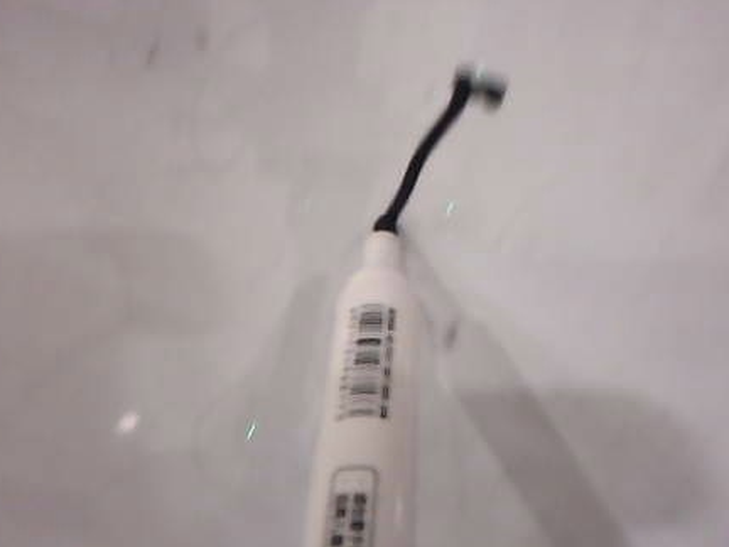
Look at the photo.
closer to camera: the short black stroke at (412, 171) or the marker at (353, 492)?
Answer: The marker sits closer.
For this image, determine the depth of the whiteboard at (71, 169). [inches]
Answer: About 7.2 inches from the camera.
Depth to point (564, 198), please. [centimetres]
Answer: 14.1 centimetres from the camera.
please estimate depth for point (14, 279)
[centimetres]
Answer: Maybe 19.9 centimetres.
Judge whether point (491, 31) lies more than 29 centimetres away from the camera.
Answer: no
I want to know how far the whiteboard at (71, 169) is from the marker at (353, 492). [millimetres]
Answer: approx 118 millimetres
